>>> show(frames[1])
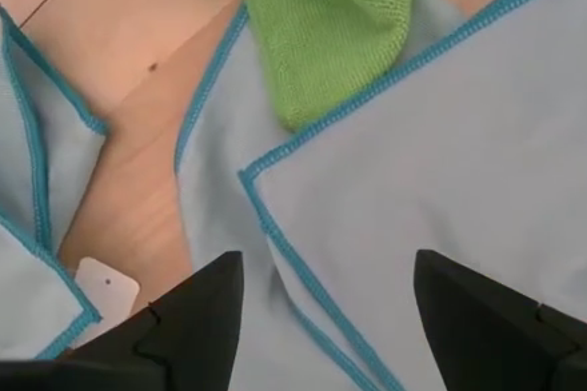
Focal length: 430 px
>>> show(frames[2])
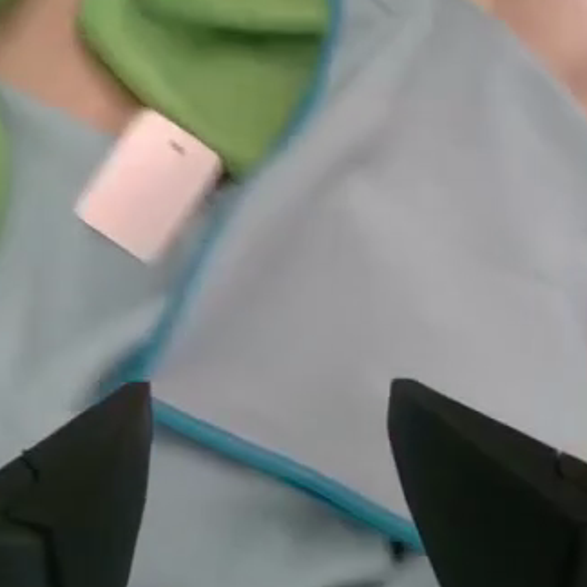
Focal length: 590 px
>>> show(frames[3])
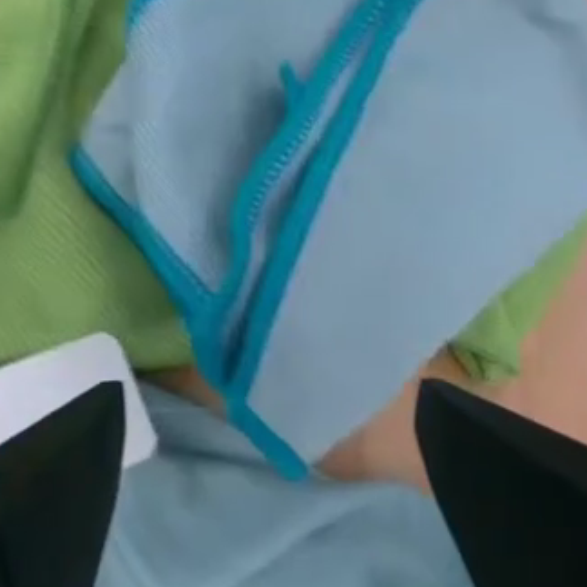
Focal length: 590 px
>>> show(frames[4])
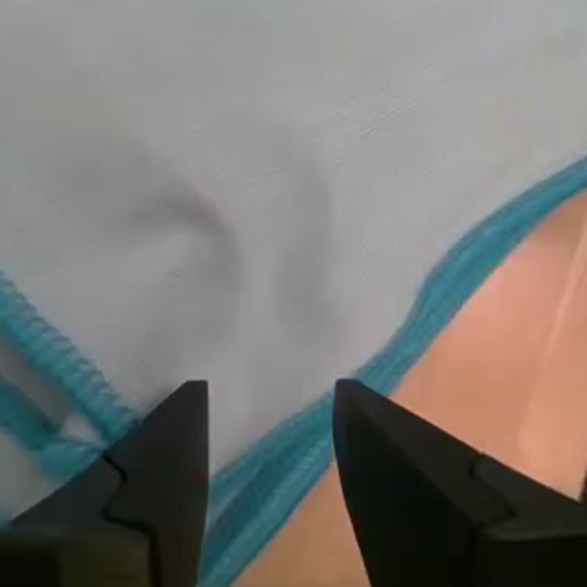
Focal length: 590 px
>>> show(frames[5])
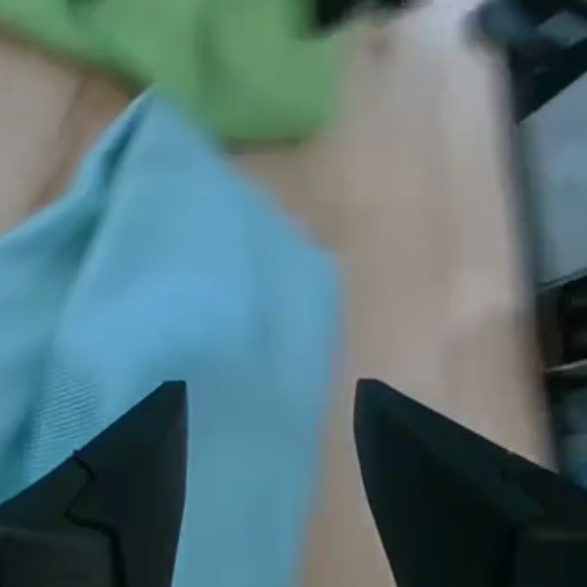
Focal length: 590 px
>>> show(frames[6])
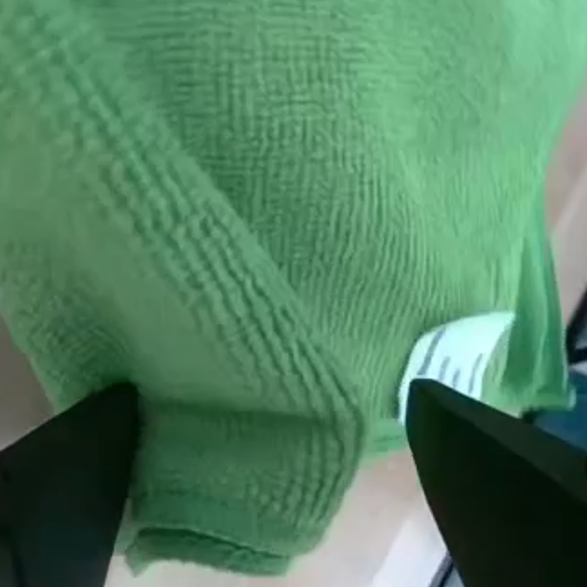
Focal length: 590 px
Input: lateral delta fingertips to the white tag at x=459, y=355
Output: The left/right displacement of the white tag at x=459, y=355 relative to the tool tip is 4.7 centimetres to the right.
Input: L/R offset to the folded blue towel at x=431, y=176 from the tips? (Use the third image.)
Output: The lateral offset of the folded blue towel at x=431, y=176 from the gripper fingertips is 5.0 centimetres to the right.
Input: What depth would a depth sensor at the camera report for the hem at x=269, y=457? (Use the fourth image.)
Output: The hem at x=269, y=457 sits 12.8 centimetres from the camera.
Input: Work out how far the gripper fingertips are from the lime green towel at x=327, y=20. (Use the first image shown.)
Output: Measured from the fingertips, the lime green towel at x=327, y=20 is 13.5 centimetres away.
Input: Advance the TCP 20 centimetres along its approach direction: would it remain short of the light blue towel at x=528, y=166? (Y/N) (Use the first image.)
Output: N
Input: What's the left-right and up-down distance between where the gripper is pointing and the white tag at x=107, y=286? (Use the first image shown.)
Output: Aligning the claw with the white tag at x=107, y=286 in the gripper's own frame takes 10.7 centimetres to the left and 6.5 centimetres down.
